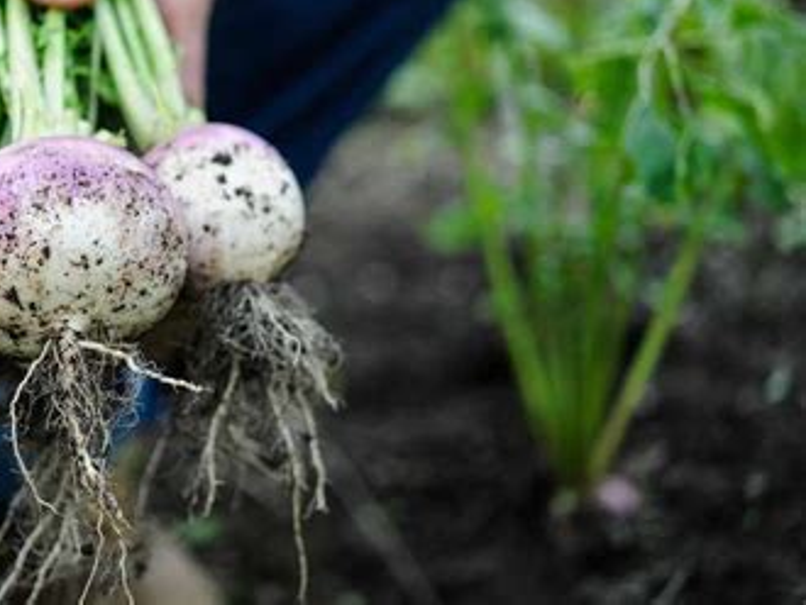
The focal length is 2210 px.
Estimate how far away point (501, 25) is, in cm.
124.9
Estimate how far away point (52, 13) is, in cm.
97.3
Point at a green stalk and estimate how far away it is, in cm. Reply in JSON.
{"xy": [509, 298], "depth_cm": 127.1}
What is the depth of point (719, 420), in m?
1.277
